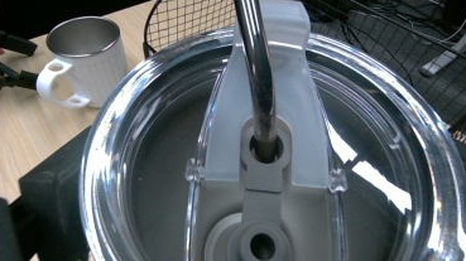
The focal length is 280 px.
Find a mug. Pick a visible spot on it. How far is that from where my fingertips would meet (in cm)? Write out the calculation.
Where the fingertips would meet: pixel (253, 125), depth ≈ 11.2 cm
Mug: pixel (83, 43), depth ≈ 37.6 cm
Ahead = object depth − fingertip depth = 37.6 − 11.2 = 26.4 cm
Right of the fingertips ≈ -21.2 cm
Down from the fingertips ≈ -9.7 cm
Straight-line distance = √(ahead² + right² + down²) = √(26.4² + (-21.2)² + (-9.7)²) = 35.2 cm
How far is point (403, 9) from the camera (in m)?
1.941
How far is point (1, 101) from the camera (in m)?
0.392
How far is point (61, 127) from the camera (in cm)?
37.0
